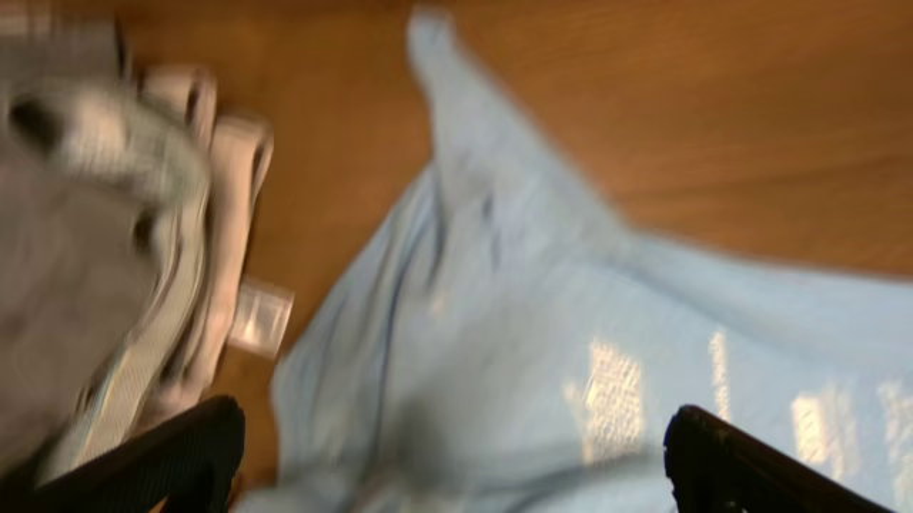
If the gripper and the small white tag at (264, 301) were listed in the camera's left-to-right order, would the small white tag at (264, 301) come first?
Yes
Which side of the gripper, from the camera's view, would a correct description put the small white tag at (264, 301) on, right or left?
Left
